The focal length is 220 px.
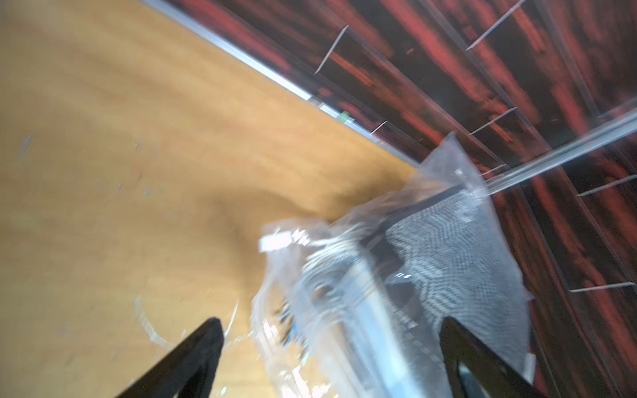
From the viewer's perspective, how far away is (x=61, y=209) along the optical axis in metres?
0.212

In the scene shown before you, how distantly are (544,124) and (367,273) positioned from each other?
2.235 feet

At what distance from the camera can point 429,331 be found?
0.866ft

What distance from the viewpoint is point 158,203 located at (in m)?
0.260

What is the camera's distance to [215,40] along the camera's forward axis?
422mm

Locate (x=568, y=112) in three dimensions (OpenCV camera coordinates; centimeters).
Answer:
(62.1, -20.4, 55.9)

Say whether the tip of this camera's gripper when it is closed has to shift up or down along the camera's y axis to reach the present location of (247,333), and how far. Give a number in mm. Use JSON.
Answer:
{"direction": "down", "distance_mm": 96}

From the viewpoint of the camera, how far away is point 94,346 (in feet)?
0.625

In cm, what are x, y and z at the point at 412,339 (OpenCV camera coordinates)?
(10.7, 15.6, 26.3)

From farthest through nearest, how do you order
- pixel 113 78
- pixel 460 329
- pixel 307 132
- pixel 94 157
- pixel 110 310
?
pixel 307 132
pixel 113 78
pixel 94 157
pixel 110 310
pixel 460 329

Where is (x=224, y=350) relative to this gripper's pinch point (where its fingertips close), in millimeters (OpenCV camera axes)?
(-105, 103, 145)

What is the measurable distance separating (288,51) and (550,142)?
2.535ft

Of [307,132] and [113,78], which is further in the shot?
[307,132]

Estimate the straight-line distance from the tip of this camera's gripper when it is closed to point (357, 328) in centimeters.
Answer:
22.2

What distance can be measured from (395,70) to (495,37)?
7.18 inches

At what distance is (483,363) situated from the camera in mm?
67

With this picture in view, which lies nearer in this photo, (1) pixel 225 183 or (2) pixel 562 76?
(1) pixel 225 183

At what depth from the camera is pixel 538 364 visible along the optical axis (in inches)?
23.83

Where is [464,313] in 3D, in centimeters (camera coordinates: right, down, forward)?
(17.5, 13.2, 27.2)

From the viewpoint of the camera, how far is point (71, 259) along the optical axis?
0.203 m

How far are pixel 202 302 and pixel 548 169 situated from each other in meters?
0.972

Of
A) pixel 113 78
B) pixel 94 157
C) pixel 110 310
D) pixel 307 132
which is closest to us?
pixel 110 310

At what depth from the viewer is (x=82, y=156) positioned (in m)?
0.237

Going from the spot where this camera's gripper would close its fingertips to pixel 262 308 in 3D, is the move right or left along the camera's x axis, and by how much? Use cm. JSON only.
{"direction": "left", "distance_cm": 7.4}

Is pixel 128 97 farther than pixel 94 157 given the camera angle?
Yes

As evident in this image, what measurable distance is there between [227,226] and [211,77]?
252mm

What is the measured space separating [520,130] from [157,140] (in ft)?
2.747
